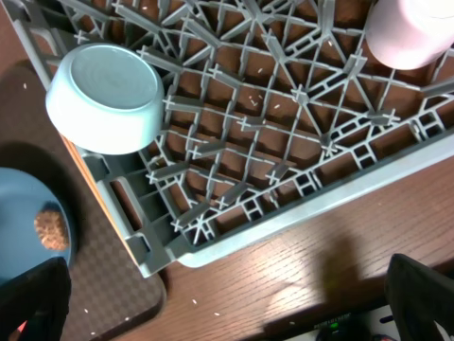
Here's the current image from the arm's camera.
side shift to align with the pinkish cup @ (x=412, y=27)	Right 5.1 in.
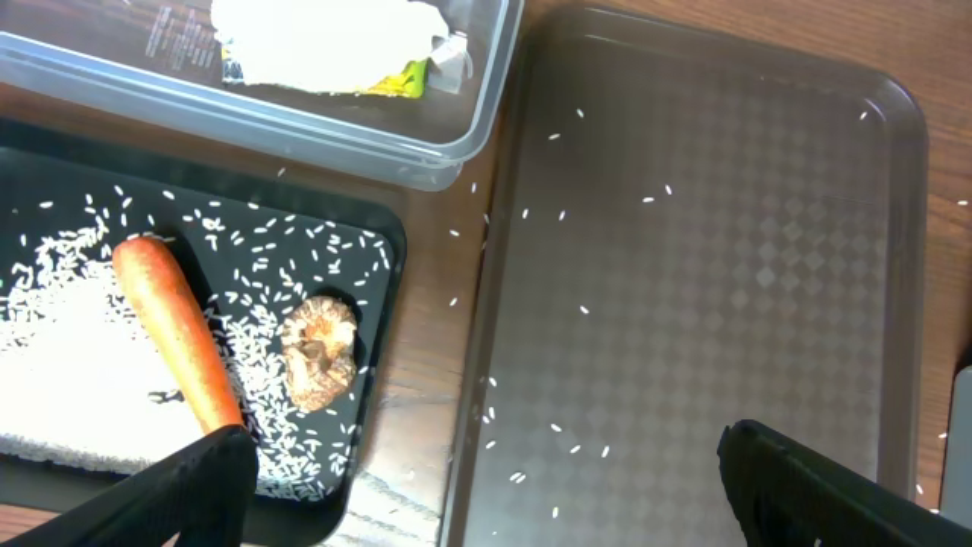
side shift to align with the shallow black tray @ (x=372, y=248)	Left 2.8 in.
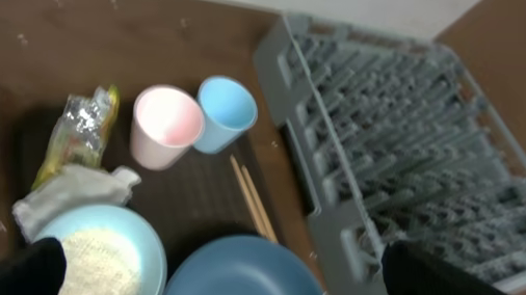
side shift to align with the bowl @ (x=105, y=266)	Left 4.7 in.
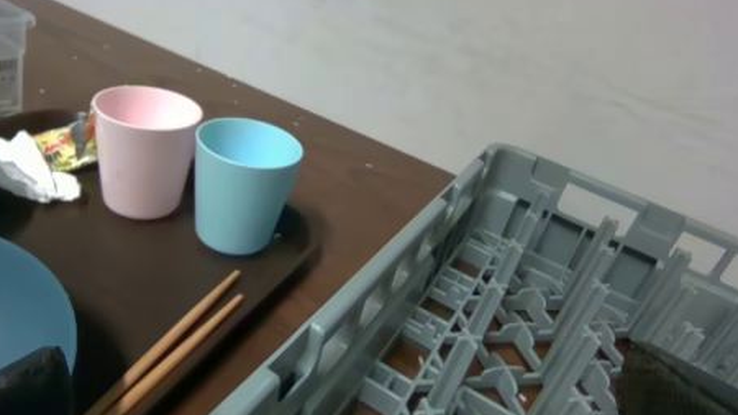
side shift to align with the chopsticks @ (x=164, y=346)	Left 4.1 in.
